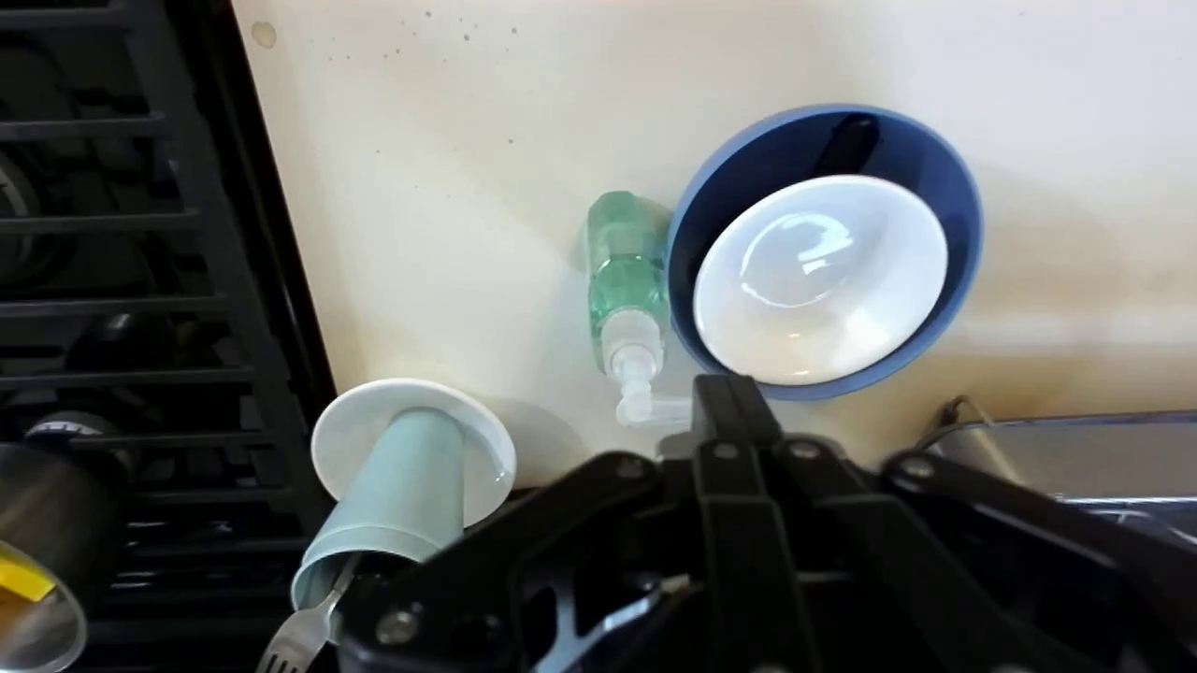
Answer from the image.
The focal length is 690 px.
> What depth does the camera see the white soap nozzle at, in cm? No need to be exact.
around 30 cm
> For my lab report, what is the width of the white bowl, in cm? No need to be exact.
around 14 cm
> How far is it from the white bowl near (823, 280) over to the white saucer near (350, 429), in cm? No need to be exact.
around 33 cm
